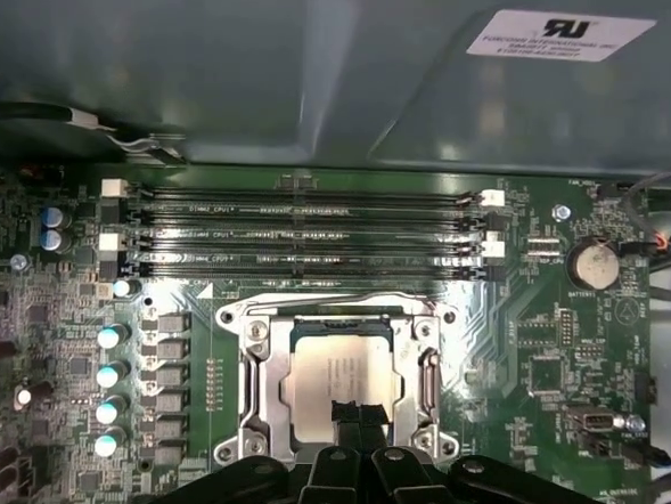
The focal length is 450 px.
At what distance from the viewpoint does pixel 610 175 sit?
0.664ft

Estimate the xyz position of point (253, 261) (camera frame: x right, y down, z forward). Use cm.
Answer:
(-3.4, 0.4, 18.9)

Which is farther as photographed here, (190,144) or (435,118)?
(190,144)

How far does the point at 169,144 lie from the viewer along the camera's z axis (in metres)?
0.17

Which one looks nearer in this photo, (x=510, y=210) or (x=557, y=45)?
(x=557, y=45)

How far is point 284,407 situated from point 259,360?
0.02 m

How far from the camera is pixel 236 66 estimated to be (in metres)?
0.11

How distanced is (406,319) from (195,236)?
0.09 m

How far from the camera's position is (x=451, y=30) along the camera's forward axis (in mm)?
87

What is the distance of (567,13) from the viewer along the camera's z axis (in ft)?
0.26

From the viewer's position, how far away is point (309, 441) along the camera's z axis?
183 mm

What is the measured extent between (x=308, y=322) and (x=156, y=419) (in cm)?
7.3

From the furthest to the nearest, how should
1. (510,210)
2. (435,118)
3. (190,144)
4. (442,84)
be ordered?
(510,210)
(190,144)
(435,118)
(442,84)

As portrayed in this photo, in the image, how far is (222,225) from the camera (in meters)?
0.19

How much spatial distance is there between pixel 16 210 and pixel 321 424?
0.15 metres

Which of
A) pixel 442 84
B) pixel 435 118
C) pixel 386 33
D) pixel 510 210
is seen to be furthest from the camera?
pixel 510 210

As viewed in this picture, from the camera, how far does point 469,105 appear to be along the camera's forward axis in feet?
0.41

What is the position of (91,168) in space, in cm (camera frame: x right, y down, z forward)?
(-10.1, -3.5, 18.5)

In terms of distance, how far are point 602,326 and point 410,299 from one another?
9.2 cm

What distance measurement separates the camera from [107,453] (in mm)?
173

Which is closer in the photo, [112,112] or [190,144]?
[112,112]

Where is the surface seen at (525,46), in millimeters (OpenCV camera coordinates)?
(39, -42, 92)
